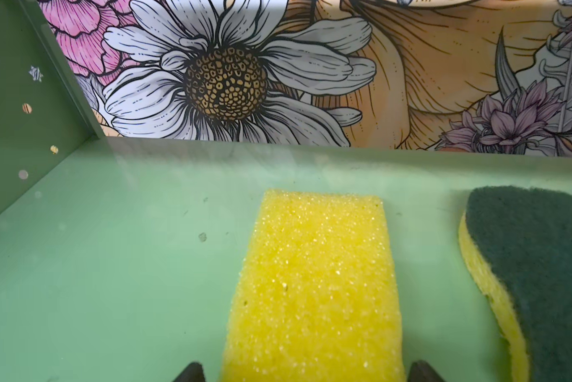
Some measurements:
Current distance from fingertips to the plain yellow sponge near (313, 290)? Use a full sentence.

The straight-line distance between the gripper tips and the plain yellow sponge near (313, 290) is 1.2 in.

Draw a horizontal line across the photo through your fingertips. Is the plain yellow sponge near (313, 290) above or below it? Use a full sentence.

In the photo, the plain yellow sponge near (313, 290) is above the fingertips.

